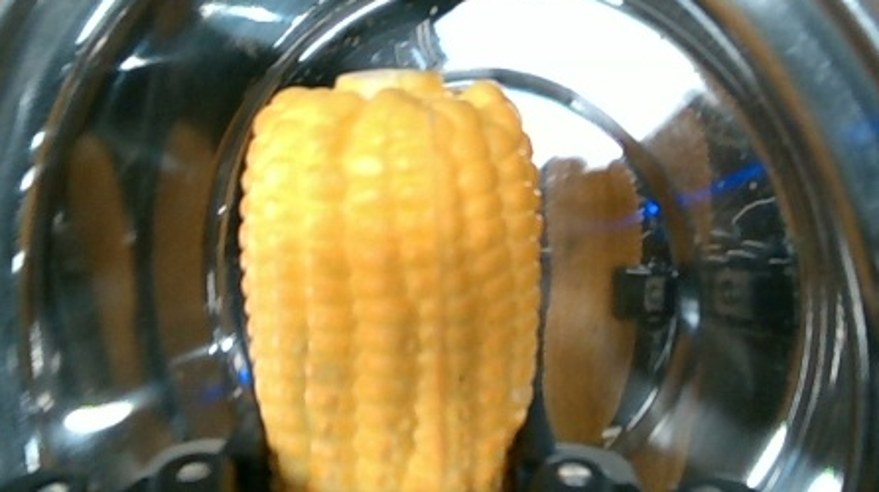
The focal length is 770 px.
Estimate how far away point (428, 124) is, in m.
0.121
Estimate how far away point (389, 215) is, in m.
0.115
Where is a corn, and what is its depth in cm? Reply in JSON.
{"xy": [395, 309], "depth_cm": 11.6}
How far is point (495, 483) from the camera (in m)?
0.123
